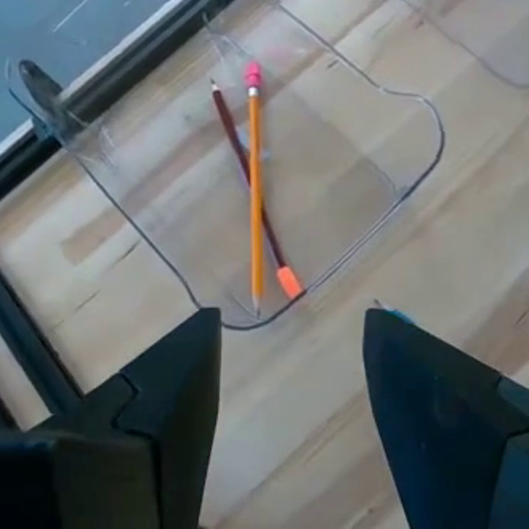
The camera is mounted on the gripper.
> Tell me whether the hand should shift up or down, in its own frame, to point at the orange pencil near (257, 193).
Down.
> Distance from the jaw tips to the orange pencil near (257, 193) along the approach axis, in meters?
About 0.286 m.
